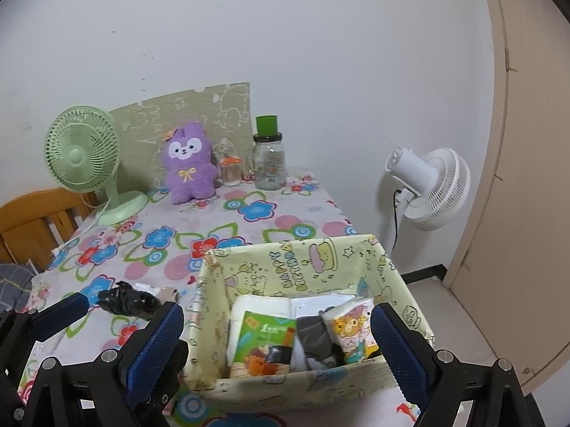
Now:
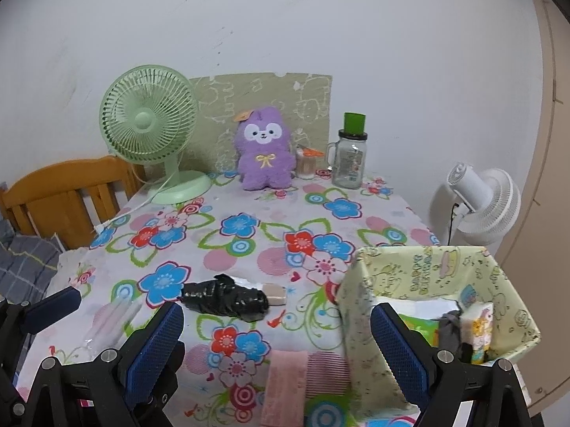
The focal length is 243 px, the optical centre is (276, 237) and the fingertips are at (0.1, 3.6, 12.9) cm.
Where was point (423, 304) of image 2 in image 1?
[301, 301]
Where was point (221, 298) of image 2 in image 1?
[121, 301]
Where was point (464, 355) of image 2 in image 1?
[338, 358]
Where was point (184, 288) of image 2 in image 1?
[99, 295]
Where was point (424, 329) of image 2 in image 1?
[273, 327]
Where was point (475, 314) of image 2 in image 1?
[338, 312]
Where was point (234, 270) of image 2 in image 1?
[145, 278]
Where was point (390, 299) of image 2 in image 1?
[258, 297]
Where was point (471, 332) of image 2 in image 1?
[335, 332]
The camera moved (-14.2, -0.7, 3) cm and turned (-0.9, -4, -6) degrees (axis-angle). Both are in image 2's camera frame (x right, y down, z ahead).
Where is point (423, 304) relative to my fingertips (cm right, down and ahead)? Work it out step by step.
Same point in image 1: (301, 301)
Lens distortion: too large to triangulate
Depth by eye ≈ 27.2 cm
Right of the camera ≈ 19.5 cm
Down from the camera ≈ 8.9 cm
Offset = (right, down, depth) − fingertips = (19.5, 8.9, 27.2) − (0.1, 3.6, 12.9) = (19.4, 5.3, 14.3) cm
If I closed now, would that point be between the fingertips? no
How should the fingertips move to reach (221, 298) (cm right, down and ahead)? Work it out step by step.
Same point in image 1: (121, 301)
Lens distortion: too large to triangulate
Depth by eye ≈ 26.8 cm
Right of the camera ≈ -6.4 cm
Down from the camera ≈ 6.9 cm
Offset = (right, down, depth) − fingertips = (-6.4, 6.9, 26.8) − (0.1, 3.6, 12.9) = (-6.5, 3.3, 13.9) cm
If I closed now, would that point be between the fingertips? no
